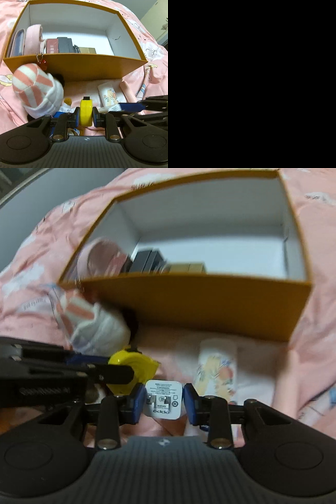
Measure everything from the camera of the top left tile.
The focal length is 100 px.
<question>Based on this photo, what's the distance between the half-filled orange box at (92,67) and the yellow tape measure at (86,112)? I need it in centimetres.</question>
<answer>8.6 cm</answer>
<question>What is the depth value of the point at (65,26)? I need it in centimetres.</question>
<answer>28.0 cm</answer>
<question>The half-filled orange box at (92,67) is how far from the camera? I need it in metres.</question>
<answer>0.178 m</answer>
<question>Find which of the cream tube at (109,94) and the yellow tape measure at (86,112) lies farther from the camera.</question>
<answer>the cream tube</answer>
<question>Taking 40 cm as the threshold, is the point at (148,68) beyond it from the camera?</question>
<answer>no</answer>
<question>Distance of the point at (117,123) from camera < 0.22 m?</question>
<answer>yes</answer>
